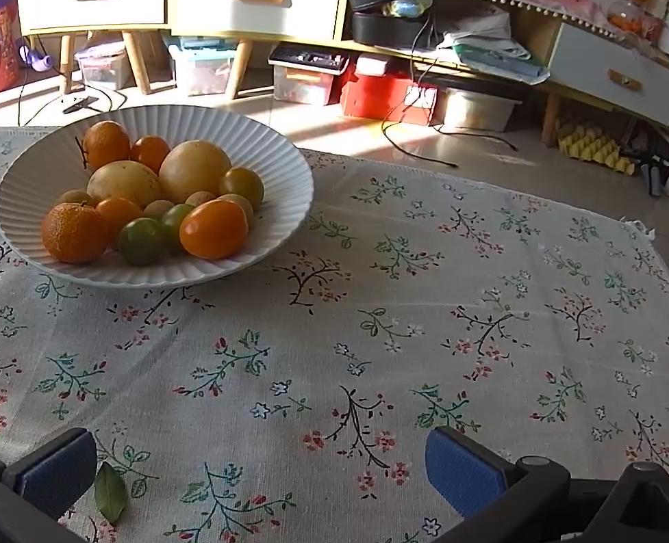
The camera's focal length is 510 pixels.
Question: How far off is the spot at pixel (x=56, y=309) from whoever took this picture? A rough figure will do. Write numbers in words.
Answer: Twenty-six centimetres.

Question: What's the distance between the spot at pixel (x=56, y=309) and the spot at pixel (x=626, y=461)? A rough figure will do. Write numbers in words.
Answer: Thirty-five centimetres.

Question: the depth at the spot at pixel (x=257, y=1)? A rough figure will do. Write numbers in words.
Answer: One hundred two centimetres.

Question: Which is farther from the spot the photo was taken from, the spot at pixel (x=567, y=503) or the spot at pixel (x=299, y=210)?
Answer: The spot at pixel (x=299, y=210).

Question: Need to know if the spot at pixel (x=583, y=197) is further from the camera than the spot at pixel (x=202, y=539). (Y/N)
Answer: Y.

